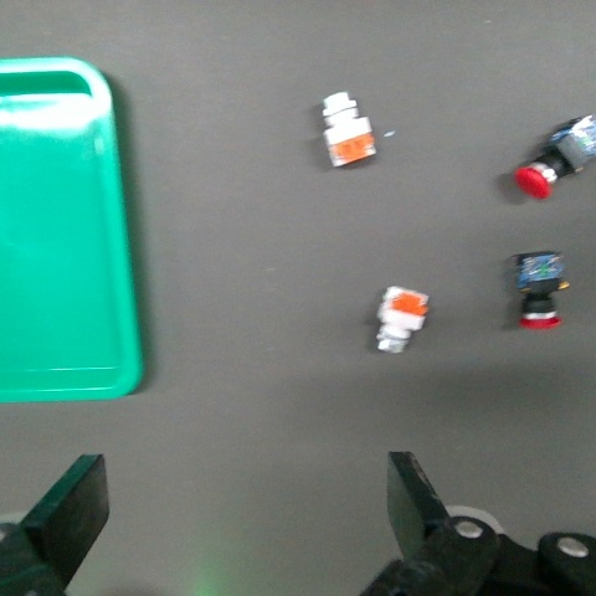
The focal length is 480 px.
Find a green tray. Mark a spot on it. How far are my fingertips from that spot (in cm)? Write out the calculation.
Where the fingertips would meet: at (249, 485), depth ≈ 16.4 cm
Green tray: at (6, 297), depth ≈ 50.6 cm
Forward = object depth - fingertip depth = 50.6 - 16.4 = 34.2 cm
Right of the fingertips ≈ -27.8 cm
Down from the fingertips ≈ -6.8 cm
Straight-line distance = sqrt(forward^2 + right^2 + down^2) = sqrt(34.2^2 + (-27.8)^2 + (-6.8)^2) = 44.6 cm
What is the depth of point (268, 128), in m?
0.47
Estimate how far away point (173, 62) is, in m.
0.45
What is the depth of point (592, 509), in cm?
56.6
